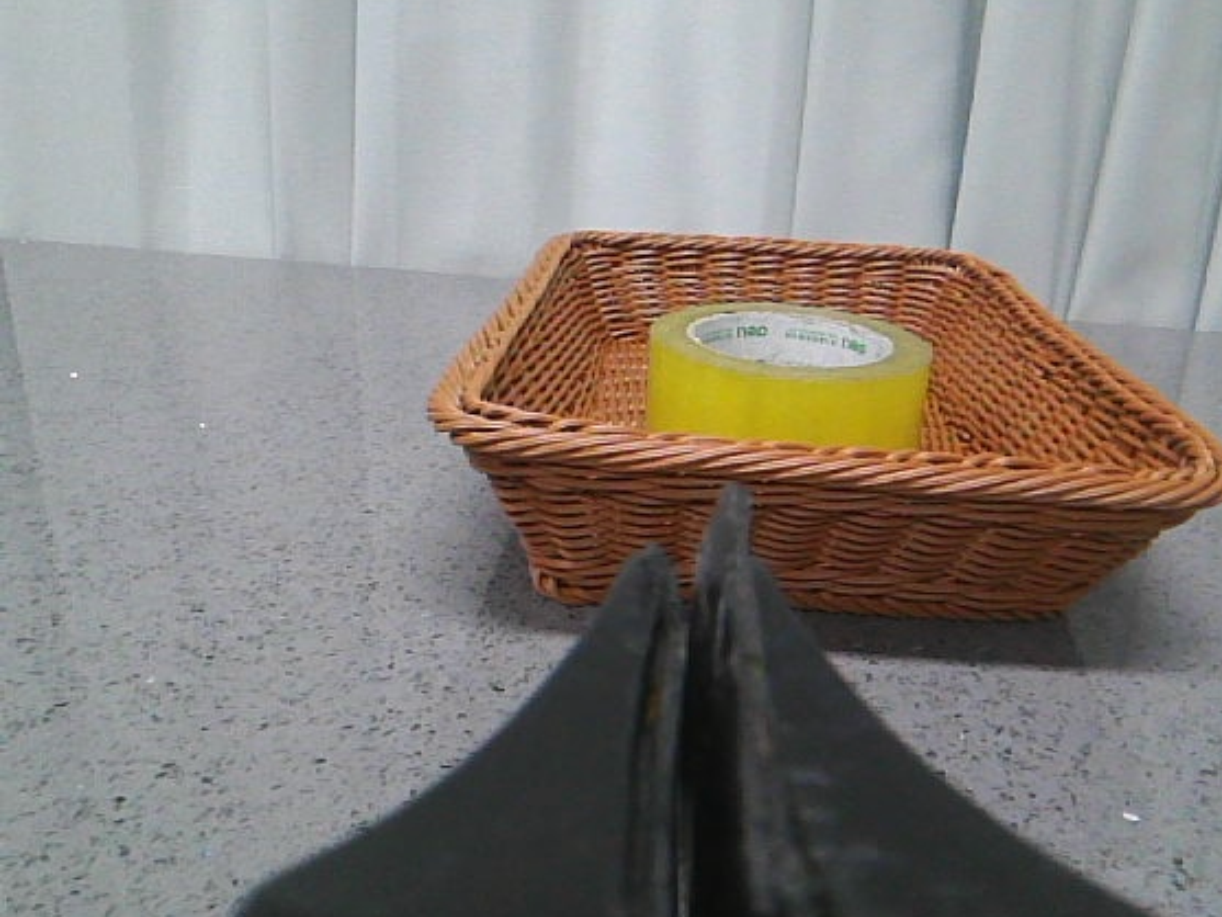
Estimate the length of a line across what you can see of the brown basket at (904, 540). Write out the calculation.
True span ≈ 23.9 cm
Edges: (430, 410), (1217, 442)
Span in pixels = √((1217 - 430)² + (442 - 410)²) = 788 px
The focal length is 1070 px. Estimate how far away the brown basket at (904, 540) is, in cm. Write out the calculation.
Distance from the camera = focal length × true span / span in pixels = 1070 × 23.9 / 788 = 32.5 cm
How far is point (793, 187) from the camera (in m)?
0.766
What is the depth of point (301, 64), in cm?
73.8
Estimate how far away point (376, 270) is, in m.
0.786
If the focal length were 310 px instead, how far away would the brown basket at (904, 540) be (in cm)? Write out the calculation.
Distance from the camera = focal length × true span / span in pixels = 310 × 23.9 / 788 = 9.4 cm
